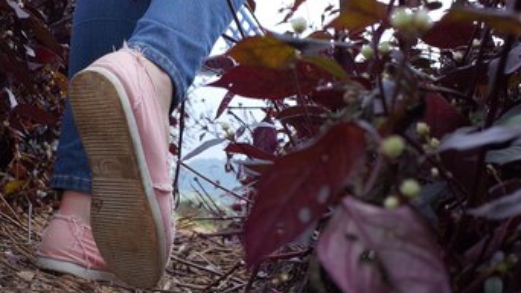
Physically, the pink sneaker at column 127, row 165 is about 21.6 cm in length.
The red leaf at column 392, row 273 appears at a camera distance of 61.8 cm.
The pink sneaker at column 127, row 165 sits 103.1 cm from the camera.
